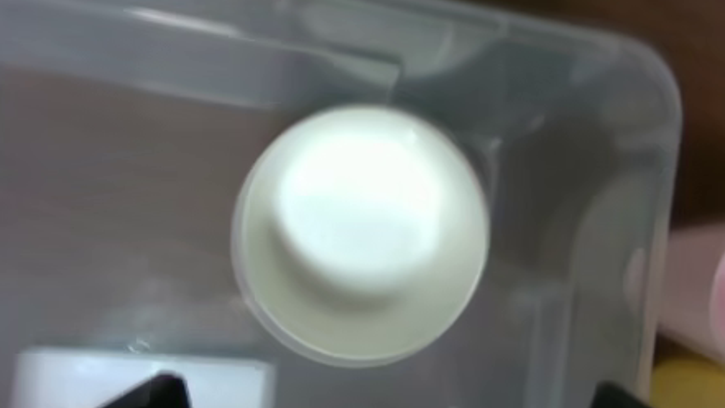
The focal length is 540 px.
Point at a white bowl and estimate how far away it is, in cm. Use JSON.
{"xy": [362, 213], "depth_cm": 29.1}
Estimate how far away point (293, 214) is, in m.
0.279
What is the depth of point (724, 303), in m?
0.261
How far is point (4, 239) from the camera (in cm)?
27.3
